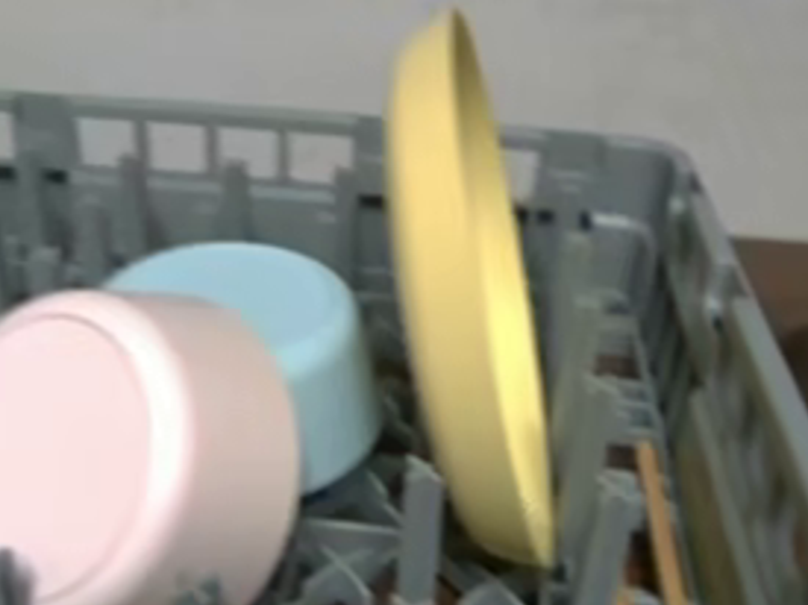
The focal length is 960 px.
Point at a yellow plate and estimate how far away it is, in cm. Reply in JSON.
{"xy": [448, 198], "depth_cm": 24.0}
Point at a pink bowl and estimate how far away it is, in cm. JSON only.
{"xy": [110, 456], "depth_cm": 26.2}
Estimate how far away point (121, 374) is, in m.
0.27
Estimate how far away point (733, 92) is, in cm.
58.0
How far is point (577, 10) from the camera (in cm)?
56.7
